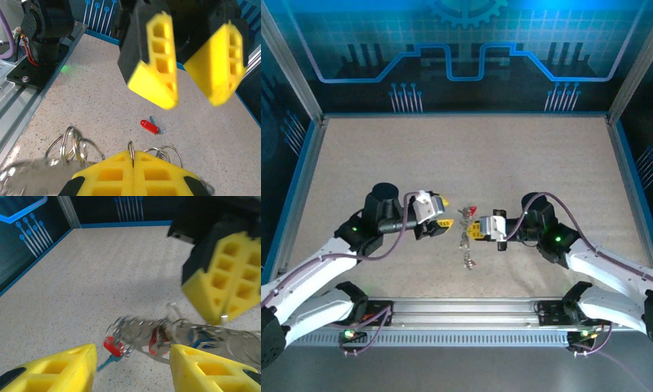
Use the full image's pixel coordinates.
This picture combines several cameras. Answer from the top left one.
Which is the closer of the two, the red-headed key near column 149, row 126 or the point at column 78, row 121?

Looks like the point at column 78, row 121.

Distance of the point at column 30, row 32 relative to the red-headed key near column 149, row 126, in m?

Somewhere around 0.316 m.

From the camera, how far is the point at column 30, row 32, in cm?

The camera is 30.9 cm from the point at column 30, row 32.

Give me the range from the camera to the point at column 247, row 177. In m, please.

Somewhere near 0.382 m.

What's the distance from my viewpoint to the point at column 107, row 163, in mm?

Roughly 75 mm from the viewpoint.

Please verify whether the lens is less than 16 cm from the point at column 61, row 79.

nope

